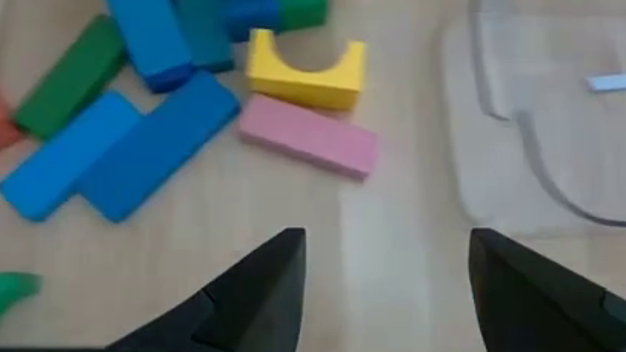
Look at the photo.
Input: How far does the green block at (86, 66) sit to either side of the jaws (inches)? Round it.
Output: Left 6 inches
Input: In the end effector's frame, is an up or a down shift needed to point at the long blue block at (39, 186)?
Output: Down
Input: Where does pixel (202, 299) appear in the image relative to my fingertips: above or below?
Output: Below
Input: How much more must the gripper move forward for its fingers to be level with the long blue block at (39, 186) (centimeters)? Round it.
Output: Approximately 13 centimeters
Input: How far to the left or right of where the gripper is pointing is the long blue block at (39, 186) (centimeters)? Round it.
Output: Left 16 centimeters
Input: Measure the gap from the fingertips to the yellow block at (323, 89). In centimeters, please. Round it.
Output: Approximately 17 centimeters
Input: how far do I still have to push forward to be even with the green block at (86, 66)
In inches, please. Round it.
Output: Approximately 7 inches
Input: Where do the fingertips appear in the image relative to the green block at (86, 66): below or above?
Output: Below
